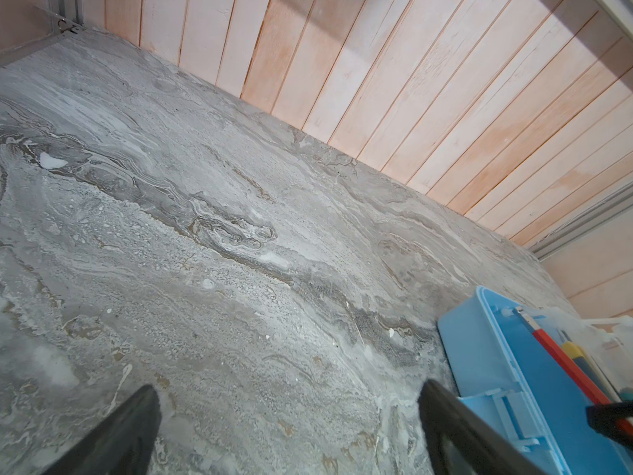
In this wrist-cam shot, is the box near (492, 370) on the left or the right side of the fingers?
Right
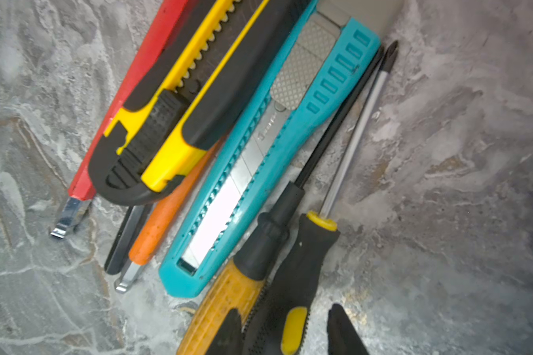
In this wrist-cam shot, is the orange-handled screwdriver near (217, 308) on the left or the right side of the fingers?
Left
